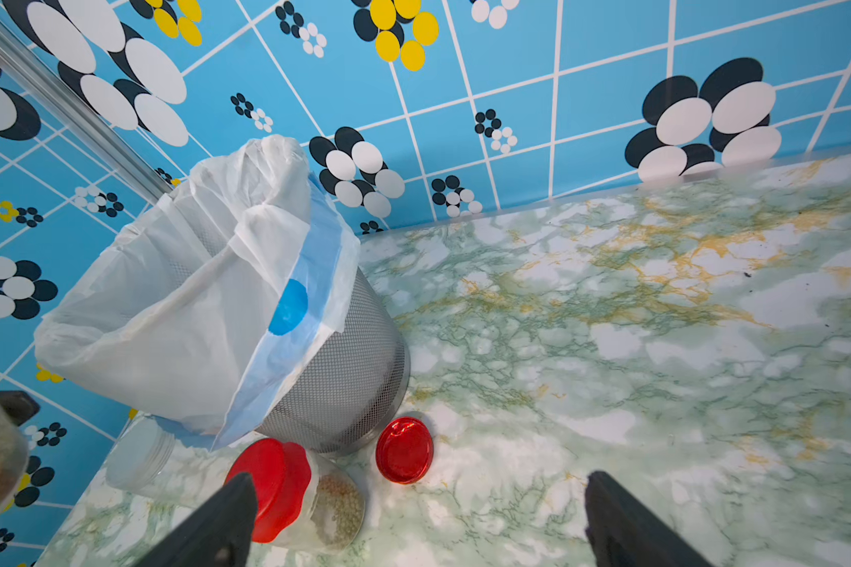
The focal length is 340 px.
<question>Which is positioned closer to the gripper's fingertips, the red lid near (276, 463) or the white bag near (157, 334)?</question>
<answer>The white bag</answer>
<question>Would the jar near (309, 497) need to move right to be level horizontally with the gripper, the gripper staying put?</question>
<answer>Yep</answer>
<question>which way does the white bag near (157, 334) move in the image to get to the jar, up or down?</question>
<answer>Down</answer>
